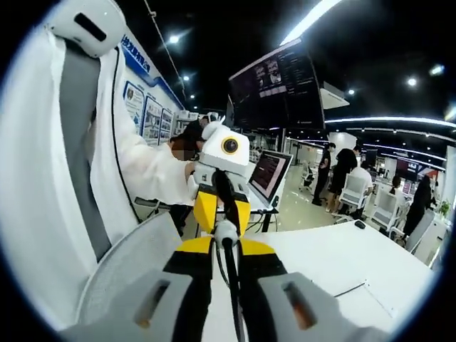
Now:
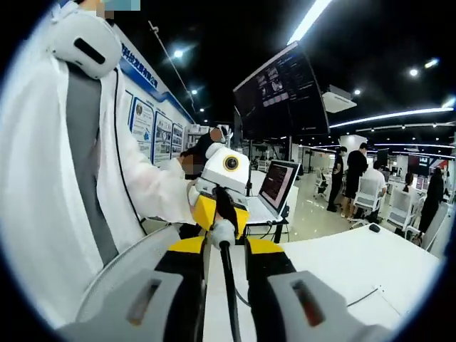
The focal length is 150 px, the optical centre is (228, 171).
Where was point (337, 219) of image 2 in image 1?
[321, 212]
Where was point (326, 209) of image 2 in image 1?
[311, 202]
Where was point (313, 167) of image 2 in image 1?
[300, 160]
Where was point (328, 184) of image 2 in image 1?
[315, 177]
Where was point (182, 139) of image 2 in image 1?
[170, 124]
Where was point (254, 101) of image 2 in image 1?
[250, 91]
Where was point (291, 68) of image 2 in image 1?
[292, 63]
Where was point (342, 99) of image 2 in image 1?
[335, 97]
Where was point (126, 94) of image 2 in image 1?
[118, 77]
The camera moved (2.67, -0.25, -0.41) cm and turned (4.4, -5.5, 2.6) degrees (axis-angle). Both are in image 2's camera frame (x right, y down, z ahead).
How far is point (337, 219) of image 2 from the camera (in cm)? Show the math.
Match in image 1: (321, 212)
Lens distortion: too large to triangulate
Depth ≈ 238.6 cm
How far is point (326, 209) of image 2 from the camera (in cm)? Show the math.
Match in image 1: (311, 202)
Lens distortion: too large to triangulate
Depth ≈ 296.4 cm
